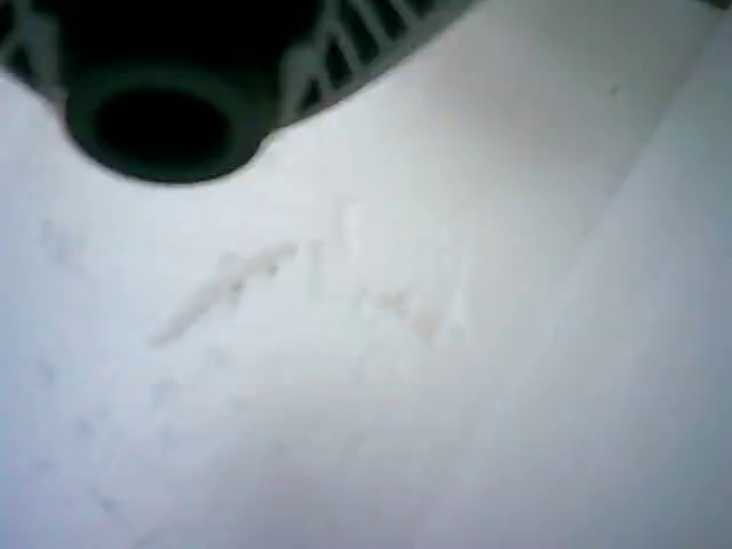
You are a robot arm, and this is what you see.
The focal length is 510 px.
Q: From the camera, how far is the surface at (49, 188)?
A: 20.1 centimeters
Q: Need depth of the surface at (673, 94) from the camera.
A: 21.9 centimeters
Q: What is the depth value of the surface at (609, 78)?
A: 21.4 centimeters
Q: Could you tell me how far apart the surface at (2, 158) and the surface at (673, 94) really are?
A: 27.1 centimeters
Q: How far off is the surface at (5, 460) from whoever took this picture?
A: 22.1 centimeters
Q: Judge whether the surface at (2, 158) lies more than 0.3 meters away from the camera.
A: Nope
